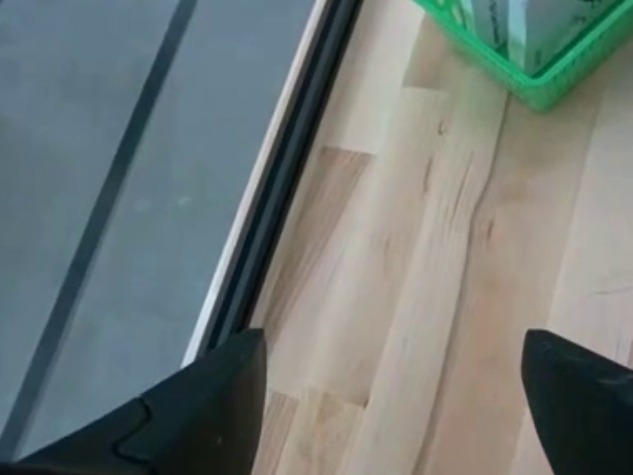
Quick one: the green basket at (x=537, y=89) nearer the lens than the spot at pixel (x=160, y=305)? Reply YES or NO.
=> YES
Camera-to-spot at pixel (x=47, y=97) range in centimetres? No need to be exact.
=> roughly 202 centimetres
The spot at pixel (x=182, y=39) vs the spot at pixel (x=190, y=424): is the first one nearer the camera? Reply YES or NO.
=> NO
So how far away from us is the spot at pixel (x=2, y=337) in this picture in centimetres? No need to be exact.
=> roughly 173 centimetres
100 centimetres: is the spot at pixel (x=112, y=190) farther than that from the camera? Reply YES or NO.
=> YES
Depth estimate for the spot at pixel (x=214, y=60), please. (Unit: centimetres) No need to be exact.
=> roughly 175 centimetres
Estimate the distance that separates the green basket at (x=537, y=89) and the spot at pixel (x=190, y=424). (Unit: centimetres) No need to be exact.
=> roughly 28 centimetres
